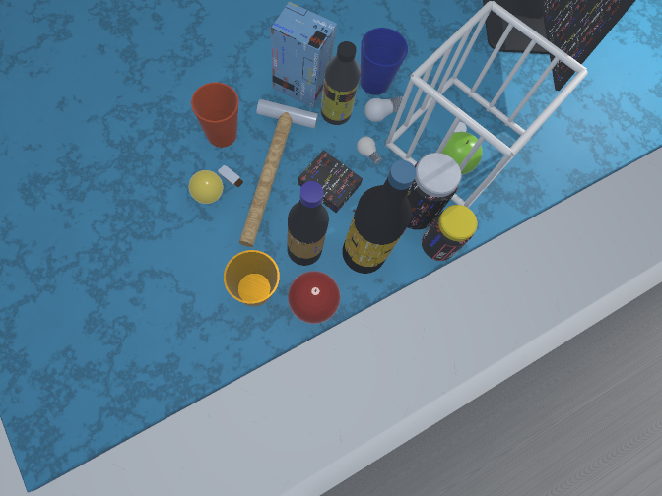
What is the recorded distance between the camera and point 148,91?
3.077 feet

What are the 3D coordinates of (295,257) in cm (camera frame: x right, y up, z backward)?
(-5.9, -1.5, -83.0)

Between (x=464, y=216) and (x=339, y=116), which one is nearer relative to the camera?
(x=464, y=216)

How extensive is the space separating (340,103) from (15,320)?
25.12 inches

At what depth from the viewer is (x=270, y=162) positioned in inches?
34.84

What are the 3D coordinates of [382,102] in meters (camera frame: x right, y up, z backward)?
(0.094, 0.265, -0.928)

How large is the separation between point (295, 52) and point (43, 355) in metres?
0.63

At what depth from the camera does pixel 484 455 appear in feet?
2.78

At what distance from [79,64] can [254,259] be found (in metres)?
0.53

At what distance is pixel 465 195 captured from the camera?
0.93 m

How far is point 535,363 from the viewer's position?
1427 mm

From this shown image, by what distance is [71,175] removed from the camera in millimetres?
871

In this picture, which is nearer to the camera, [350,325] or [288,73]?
[288,73]

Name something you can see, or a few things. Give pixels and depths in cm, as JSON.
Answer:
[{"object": "ball", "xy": [205, 186], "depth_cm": 82.9}, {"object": "cup", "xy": [217, 108], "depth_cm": 89.4}, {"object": "box", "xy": [331, 180], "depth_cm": 88.2}, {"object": "bulb", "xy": [368, 149], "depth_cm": 90.8}]

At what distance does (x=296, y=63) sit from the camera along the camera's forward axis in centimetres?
86.4

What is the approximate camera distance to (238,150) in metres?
0.92

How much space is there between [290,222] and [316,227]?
0.04 meters
